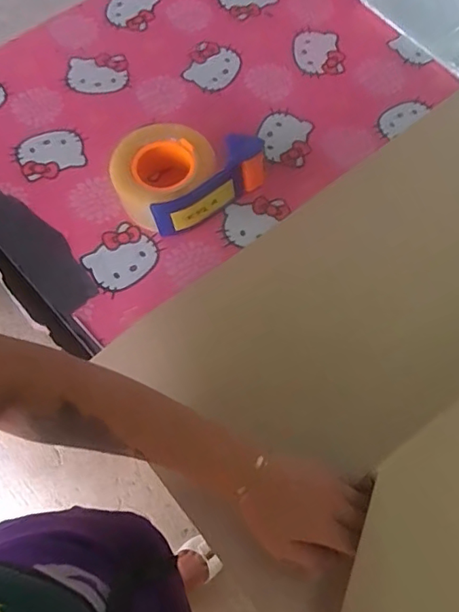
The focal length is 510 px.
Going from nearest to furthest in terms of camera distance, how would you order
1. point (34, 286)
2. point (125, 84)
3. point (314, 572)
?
point (314, 572), point (34, 286), point (125, 84)

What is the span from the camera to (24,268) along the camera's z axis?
62.3cm

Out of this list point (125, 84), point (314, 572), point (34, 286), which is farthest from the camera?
point (125, 84)

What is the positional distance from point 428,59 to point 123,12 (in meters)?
0.452

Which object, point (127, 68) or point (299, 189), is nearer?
point (299, 189)

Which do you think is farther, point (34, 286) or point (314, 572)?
point (34, 286)

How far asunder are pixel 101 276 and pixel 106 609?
338 mm

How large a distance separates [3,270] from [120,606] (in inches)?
15.54

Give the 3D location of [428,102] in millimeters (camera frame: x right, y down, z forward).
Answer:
(276, -278, 686)

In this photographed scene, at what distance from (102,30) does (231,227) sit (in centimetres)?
38.5

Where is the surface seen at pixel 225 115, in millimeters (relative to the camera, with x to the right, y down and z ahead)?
(-1, -251, 690)

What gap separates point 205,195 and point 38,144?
251mm

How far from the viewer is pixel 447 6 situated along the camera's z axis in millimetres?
744

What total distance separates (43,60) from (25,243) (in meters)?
0.294

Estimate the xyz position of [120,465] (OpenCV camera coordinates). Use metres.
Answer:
(-0.288, 0.437, 1.406)

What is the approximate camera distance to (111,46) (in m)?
0.756

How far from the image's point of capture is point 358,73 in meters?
0.721

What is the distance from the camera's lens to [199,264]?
606mm

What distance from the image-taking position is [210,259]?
23.90 inches

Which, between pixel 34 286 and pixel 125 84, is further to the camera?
pixel 125 84

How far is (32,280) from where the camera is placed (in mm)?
621

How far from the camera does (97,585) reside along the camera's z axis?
1.515ft

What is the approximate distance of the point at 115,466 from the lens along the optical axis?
4.629ft
